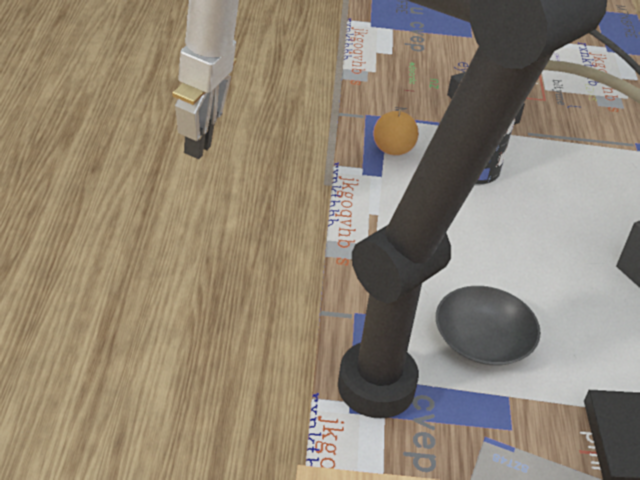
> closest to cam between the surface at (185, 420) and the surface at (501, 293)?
Closer: the surface at (501, 293)
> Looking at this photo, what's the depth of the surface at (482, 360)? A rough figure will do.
Depth: 38 inches.
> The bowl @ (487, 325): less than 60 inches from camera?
yes
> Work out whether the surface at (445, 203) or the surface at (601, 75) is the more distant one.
That would be the surface at (601, 75).
